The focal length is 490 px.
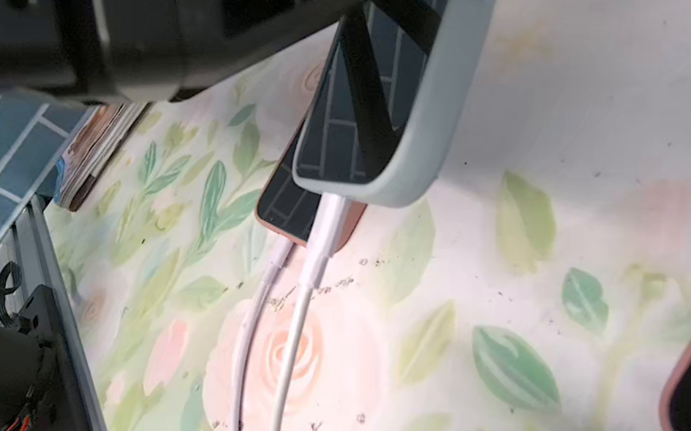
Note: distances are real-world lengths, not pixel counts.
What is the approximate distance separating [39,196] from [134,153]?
7.89 inches

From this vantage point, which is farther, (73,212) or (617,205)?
(73,212)

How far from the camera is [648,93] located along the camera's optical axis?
18.5 cm

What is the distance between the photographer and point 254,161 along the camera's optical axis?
332 mm

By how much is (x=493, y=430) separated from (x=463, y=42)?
0.400 ft

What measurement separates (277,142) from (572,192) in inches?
7.65

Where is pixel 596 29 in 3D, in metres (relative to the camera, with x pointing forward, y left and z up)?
(0.211, -0.106, 0.074)

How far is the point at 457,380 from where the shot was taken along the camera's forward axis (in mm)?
180

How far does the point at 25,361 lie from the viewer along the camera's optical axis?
336mm

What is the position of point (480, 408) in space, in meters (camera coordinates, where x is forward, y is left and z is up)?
(0.171, -0.046, -0.062)

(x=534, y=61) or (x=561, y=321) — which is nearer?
(x=561, y=321)

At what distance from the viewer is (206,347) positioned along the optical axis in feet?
0.90

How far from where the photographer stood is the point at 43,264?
0.47 meters

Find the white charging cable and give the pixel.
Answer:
(322,233)

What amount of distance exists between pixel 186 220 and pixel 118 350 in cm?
9.2

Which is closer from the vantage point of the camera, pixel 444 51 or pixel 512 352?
pixel 444 51

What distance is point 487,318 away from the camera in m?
0.18

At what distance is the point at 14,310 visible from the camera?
1.516ft
